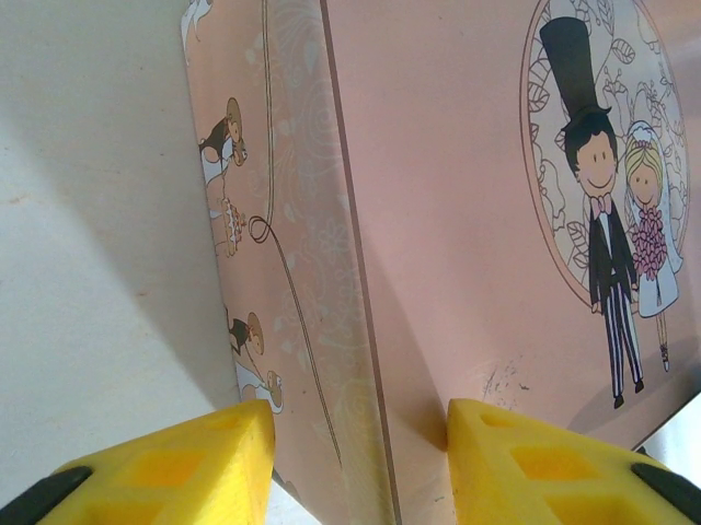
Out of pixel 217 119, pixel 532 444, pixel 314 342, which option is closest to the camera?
pixel 532 444

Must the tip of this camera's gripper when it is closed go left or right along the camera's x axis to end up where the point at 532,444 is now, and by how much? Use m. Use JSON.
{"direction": "right", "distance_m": 0.028}

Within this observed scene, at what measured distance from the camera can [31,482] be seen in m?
0.12

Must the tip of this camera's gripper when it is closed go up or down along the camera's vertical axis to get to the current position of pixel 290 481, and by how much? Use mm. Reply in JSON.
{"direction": "down", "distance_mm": 26}

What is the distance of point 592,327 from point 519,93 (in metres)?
0.07

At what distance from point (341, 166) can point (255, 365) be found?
7.6cm

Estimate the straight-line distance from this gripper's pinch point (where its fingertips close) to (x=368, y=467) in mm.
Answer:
11

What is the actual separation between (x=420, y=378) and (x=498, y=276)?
0.03 metres

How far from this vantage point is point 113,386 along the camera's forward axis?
0.13 metres

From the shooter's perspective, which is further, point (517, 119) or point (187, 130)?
point (187, 130)

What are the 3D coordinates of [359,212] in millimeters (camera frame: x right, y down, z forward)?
(2, -9, 82)

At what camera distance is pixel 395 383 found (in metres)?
0.08

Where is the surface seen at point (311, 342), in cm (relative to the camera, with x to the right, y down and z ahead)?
(-0.9, 1.8, 9.8)

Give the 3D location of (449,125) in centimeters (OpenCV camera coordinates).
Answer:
(2.2, -3.1, 9.7)

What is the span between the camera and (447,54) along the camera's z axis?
95mm

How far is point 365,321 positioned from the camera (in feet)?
0.27

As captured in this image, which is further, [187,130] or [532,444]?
[187,130]

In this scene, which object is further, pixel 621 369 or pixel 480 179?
pixel 621 369

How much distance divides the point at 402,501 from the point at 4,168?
0.13 meters

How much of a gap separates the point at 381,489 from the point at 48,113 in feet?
0.45

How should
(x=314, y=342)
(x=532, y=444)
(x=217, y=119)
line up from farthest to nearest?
1. (x=217, y=119)
2. (x=314, y=342)
3. (x=532, y=444)

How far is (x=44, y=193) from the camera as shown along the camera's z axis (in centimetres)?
12.4

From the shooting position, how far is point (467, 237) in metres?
0.10

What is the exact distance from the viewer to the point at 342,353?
0.09 meters

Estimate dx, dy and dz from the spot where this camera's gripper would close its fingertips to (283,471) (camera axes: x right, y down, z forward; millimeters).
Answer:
(-21, 24, 27)

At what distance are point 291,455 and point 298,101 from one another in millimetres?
89

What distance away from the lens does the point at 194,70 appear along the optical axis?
14.1 centimetres
